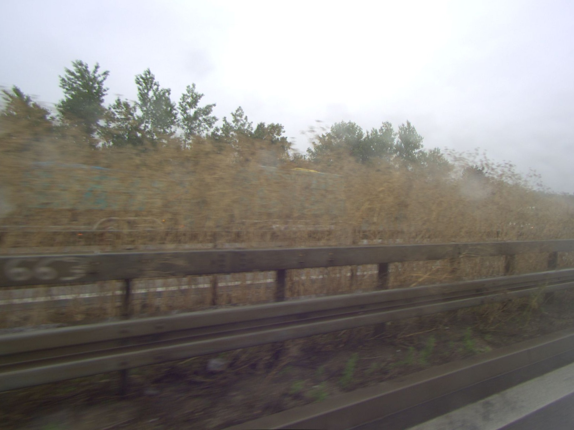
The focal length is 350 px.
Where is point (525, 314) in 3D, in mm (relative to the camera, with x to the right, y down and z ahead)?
(3528, 1418, 5226)

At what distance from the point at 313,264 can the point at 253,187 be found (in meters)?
0.93

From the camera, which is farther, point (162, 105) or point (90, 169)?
point (162, 105)

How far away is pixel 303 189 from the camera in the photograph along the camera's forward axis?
12.2ft

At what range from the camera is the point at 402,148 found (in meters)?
40.7

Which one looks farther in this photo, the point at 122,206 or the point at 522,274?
the point at 522,274

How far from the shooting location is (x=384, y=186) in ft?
15.2

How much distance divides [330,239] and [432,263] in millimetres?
1573

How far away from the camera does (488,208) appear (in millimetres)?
5145

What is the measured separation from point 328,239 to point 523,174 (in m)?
4.86

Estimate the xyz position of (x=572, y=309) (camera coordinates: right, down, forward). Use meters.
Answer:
(4.36, 1.39, 5.38)

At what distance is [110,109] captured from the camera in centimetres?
345

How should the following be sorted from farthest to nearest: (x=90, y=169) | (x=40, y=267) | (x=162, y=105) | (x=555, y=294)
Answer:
(x=555, y=294), (x=162, y=105), (x=90, y=169), (x=40, y=267)

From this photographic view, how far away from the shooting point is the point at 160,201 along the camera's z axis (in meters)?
3.02

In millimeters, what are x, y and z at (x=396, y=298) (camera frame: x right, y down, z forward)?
(1136, 830, 3650)

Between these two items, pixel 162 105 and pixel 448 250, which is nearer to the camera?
pixel 162 105

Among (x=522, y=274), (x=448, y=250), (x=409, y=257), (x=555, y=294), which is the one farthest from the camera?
(x=555, y=294)

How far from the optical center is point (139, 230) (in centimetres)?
295

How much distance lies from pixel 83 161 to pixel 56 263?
94cm

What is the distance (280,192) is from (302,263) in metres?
0.70

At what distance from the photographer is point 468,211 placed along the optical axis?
507 cm

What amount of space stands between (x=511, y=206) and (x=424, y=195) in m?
1.70

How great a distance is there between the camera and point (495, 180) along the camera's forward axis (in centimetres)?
568
